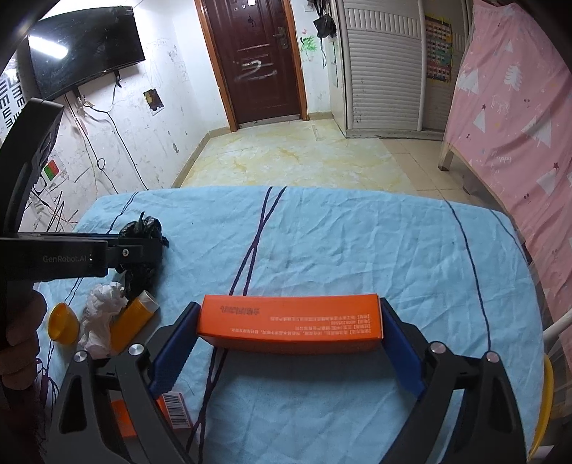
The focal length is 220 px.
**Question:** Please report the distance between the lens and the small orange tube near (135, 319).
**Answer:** 11.8cm

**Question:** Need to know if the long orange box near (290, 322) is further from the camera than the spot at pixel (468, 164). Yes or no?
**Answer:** no

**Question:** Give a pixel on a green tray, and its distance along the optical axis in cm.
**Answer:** I don't see any green tray in this image.

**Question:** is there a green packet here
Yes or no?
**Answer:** no

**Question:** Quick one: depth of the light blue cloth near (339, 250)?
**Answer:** 14.8cm

